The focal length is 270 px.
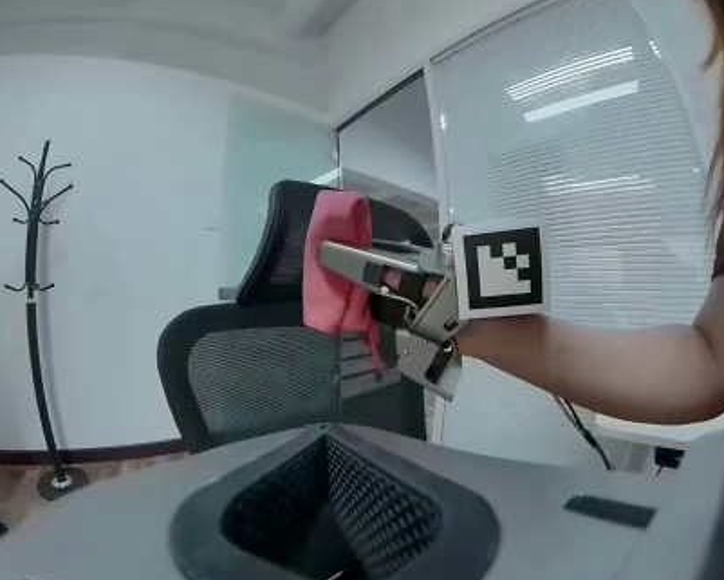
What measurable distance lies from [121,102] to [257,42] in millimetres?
1227

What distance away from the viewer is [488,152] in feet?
3.865

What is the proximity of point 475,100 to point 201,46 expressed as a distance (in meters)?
1.886

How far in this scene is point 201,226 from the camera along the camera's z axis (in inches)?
54.99

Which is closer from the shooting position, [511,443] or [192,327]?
[192,327]

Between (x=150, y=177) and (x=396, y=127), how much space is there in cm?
154.0

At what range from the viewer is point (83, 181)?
94.7 cm

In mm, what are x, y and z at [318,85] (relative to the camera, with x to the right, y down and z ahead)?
(-312, -1733, 1963)

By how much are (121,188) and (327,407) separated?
159.3 centimetres

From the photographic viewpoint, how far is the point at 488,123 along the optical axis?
115.9 cm

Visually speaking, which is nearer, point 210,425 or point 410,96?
point 210,425

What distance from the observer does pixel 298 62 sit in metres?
1.863

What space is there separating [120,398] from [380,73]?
2.649 metres

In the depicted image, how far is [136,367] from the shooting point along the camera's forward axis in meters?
1.179

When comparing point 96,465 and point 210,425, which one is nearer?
point 210,425

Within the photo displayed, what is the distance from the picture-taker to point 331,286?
260mm

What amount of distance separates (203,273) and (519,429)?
5.937ft

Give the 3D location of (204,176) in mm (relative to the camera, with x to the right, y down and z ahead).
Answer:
(-929, -696, 1395)

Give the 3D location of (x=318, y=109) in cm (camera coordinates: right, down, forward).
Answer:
(-30.9, -146.5, 194.0)

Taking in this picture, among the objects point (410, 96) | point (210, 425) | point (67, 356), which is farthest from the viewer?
point (410, 96)

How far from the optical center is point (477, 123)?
1198mm

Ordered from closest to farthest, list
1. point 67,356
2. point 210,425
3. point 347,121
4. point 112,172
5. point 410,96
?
1. point 210,425
2. point 67,356
3. point 112,172
4. point 410,96
5. point 347,121

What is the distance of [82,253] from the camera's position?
973 millimetres
